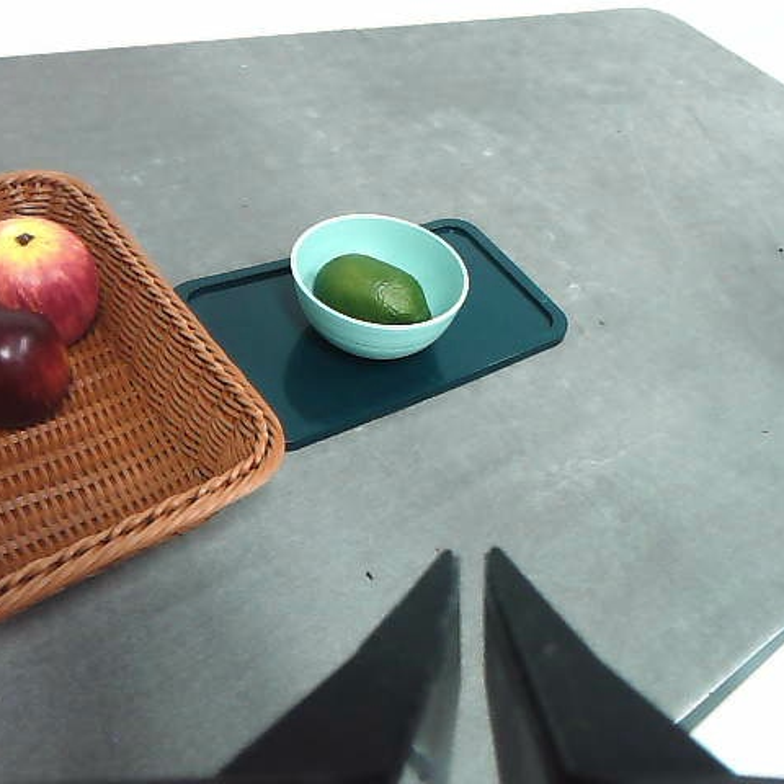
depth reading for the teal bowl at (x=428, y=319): 52.3 centimeters.
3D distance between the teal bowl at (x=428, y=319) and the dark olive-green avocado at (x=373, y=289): 4.5 centimeters.
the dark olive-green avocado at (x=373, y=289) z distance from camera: 50.3 centimeters.
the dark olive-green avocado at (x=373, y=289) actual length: 8.0 centimeters.
